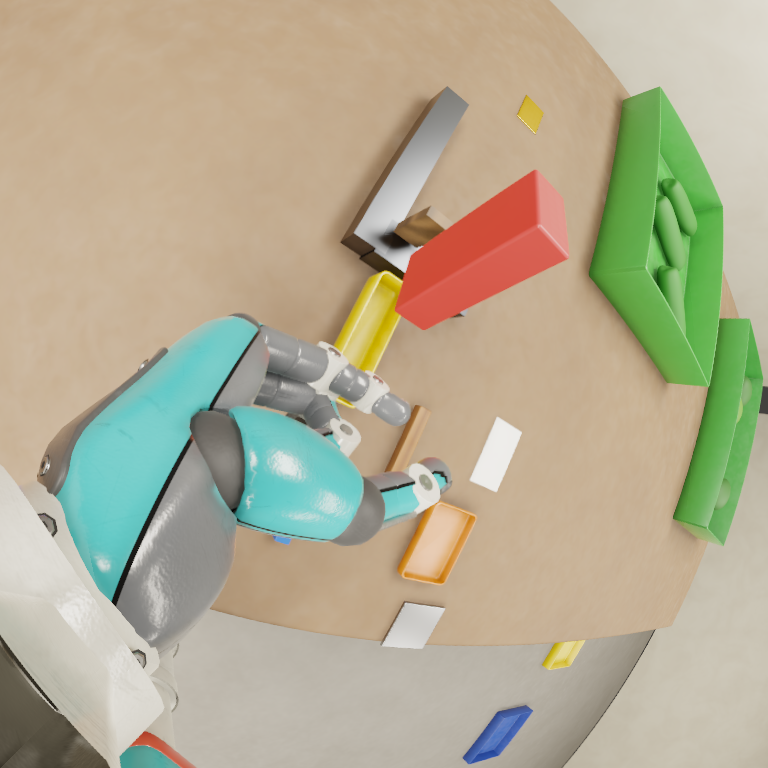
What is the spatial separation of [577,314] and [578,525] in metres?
0.497

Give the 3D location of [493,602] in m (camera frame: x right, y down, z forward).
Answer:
(0.230, 0.458, 0.724)

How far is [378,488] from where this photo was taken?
7.9cm

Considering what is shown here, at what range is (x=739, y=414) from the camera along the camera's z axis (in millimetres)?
1223

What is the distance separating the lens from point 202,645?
121.4cm

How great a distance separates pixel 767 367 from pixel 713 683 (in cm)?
373.5

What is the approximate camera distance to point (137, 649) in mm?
33

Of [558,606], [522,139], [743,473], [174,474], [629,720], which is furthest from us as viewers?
[629,720]

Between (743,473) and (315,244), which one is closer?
(315,244)

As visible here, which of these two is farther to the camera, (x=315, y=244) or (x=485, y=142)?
(x=485, y=142)

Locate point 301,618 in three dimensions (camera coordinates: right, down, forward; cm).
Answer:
(-12.8, 36.3, 53.1)

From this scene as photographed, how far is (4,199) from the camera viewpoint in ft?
0.974

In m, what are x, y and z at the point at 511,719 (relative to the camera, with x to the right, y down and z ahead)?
(1.013, 2.666, 2.239)

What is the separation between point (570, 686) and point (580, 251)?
12.554 feet

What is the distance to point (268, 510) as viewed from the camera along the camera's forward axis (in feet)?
0.188

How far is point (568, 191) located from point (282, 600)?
3.130ft

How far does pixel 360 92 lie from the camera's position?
0.505 metres

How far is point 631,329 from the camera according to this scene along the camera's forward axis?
0.868m

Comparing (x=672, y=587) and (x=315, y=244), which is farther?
(x=672, y=587)

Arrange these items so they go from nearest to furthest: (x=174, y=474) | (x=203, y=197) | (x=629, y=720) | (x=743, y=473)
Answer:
(x=174, y=474) < (x=203, y=197) < (x=743, y=473) < (x=629, y=720)

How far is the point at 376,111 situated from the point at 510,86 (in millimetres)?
369

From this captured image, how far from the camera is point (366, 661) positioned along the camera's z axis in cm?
156.5

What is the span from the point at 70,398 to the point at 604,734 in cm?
633.8
